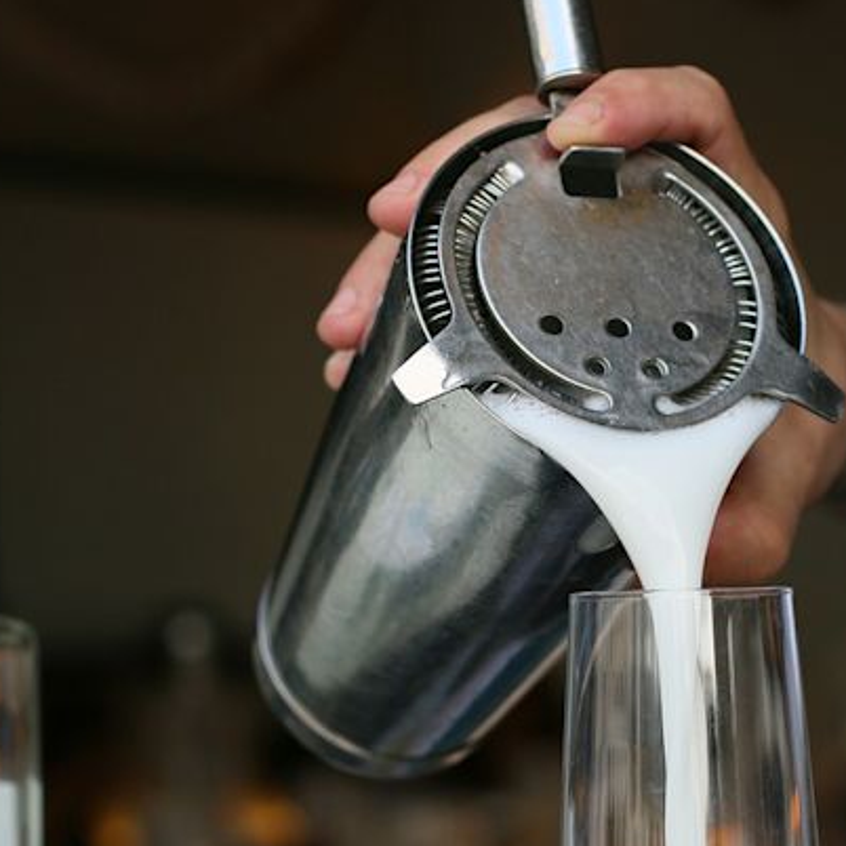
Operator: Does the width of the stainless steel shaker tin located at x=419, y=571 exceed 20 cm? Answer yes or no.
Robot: No
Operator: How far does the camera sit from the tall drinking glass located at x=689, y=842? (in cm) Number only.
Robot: 81.5
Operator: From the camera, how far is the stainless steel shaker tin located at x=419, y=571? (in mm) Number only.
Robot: 921
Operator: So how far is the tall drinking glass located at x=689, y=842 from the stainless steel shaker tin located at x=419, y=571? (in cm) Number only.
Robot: 13.9
